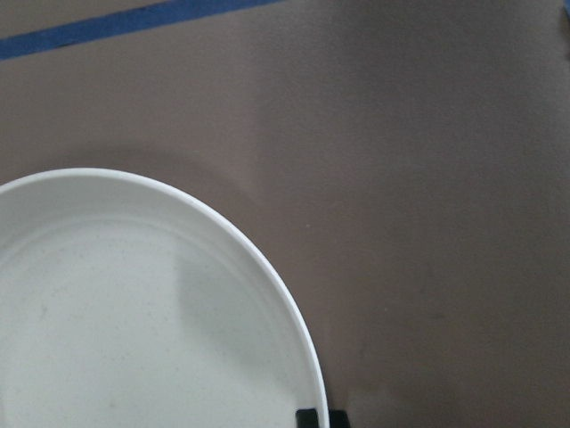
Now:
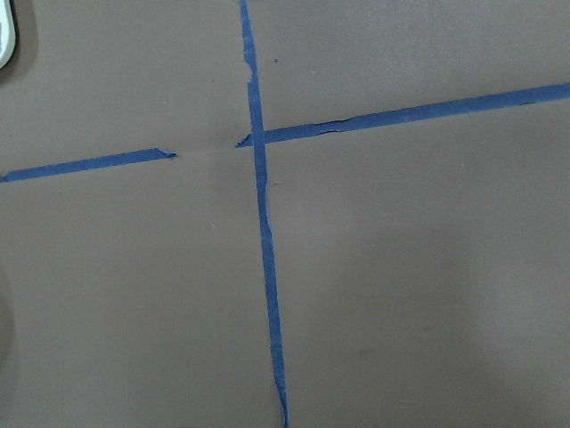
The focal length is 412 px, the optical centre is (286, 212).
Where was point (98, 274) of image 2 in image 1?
out of view
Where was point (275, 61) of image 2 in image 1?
out of view
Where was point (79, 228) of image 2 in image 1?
out of view
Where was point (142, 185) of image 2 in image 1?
out of view
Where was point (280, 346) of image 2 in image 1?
out of view
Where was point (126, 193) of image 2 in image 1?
out of view
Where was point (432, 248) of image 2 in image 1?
out of view
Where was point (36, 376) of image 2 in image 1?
out of view
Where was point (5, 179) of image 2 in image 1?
out of view
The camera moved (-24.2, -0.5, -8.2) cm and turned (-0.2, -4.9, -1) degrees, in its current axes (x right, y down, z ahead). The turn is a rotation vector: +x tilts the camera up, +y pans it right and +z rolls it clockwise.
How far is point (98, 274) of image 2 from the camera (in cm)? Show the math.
Match in image 1: out of view, so can't triangulate
Estimated depth ≈ 37.6 cm
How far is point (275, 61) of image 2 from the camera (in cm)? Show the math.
Match in image 1: out of view, so can't triangulate
Estimated depth ≈ 32.4 cm
